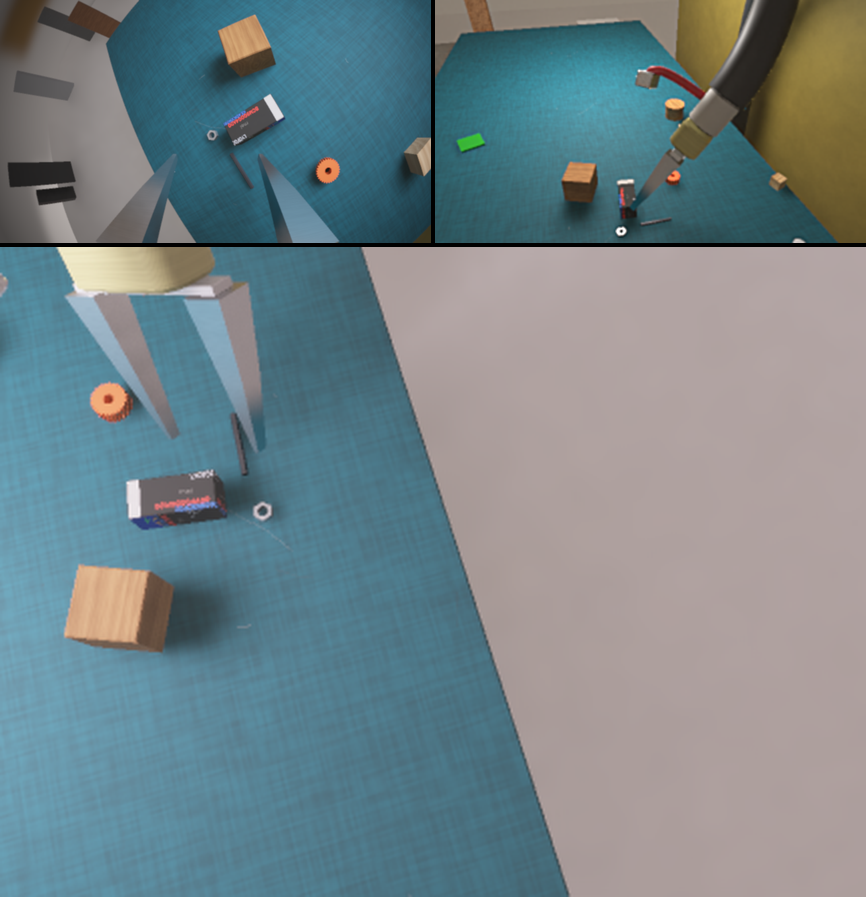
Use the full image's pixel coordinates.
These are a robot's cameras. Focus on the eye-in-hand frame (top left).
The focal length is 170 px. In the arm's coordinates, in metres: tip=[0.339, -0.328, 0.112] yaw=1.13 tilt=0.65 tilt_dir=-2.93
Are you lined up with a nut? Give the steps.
Nut: pixel (210, 135)
Going straight down, the gripper lands at: (236, 152)
Error right in the picture ≈ -0.037 m
Error up in the picture ≈ 0.022 m
Picture right, in the arm's axes = (cos(yaw), sin(yaw)) = (cos(1.13), sin(1.13)) = (0.427, 0.904)
Picture up, in the arm's axes = (-sin(yaw), cos(yaw)) = (-0.904, 0.427)
Move = error right * picture right + error up * picture up = -0.037 * (0.427, 0.904) + 0.022 * (-0.904, 0.427) = (-0.036, -0.024) m
Target = tip + move = (0.339, -0.328) + (-0.036, -0.024) = (0.303, -0.352) m
Length of the move = sqrt((-0.036)^2 + (-0.024)^2) = 0.043 m
Lined up (within 0.02 m)? 0.043 >= 0.02, so no
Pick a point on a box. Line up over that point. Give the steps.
Box: pixel (254, 121)
Going straight down, the gripper lands at: (236, 152)
Error right in the picture ≈ 0.031 m
Error up in the picture ≈ 0.038 m
Picture right, in the arm's axes = (cos(yaw), sin(yaw)) = (cos(1.13), sin(1.13)) = (0.427, 0.904)
Picture up, in the arm's axes = (-sin(yaw), cos(yaw)) = (-0.904, 0.427)
Move = error right * picture right + error up * picture up = 0.031 * (0.427, 0.904) + 0.038 * (-0.904, 0.427) = (-0.021, 0.044) m
Target = tip + move = (0.339, -0.328) + (-0.021, 0.044) = (0.318, -0.284) m
Length of the move = sqrt((-0.021)^2 + 0.044^2) = 0.049 m
Lined up already (within 0.02 m)? 0.049 >= 0.02, so no
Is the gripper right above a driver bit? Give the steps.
Driver bit: pixel (242, 171)
Going straight down, the gripper lands at: (236, 152)
Error right in the picture ≈ 0.010 m
Error up in the picture ≈ -0.023 m
Picture right, in the arm's axes = (cos(yaw), sin(yaw)) = (cos(1.13), sin(1.13)) = (0.427, 0.904)
Picture up, in the arm's axes = (-sin(yaw), cos(yaw)) = (-0.904, 0.427)
Move = error right * picture right + error up * picture up = 0.010 * (0.427, 0.904) + (-0.023) * (-0.904, 0.427) = (0.025, -0.001) m
Target = tip + move = (0.339, -0.328) + (0.025, -0.001) = (0.364, -0.329) m
Length of the move = sqrt(0.025^2 + (-0.001)^2) = 0.025 m
Lined up (within 0.02 m)? 0.025 >= 0.02, so no
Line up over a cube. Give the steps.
Cube: pixel (246, 46)
Going straight down, the gripper lands at: (236, 152)
Error right in the picture ≈ 0.031 m
Error up in the picture ≈ 0.117 m
Picture right, in the arm's axes = (cos(yaw), sin(yaw)) = (cos(1.13), sin(1.13)) = (0.427, 0.904)
Picture up, in the arm's axes = (-sin(yaw), cos(yaw)) = (-0.904, 0.427)
Move = error right * picture right + error up * picture up = 0.031 * (0.427, 0.904) + 0.117 * (-0.904, 0.427) = (-0.093, 0.078) m
Target = tip + move = (0.339, -0.328) + (-0.093, 0.078) = (0.246, -0.250) m
Length of the move = sqrt((-0.093)^2 + 0.078^2) = 0.121 m
Lined up already (within 0.02 m)? 0.121 >= 0.02, so no
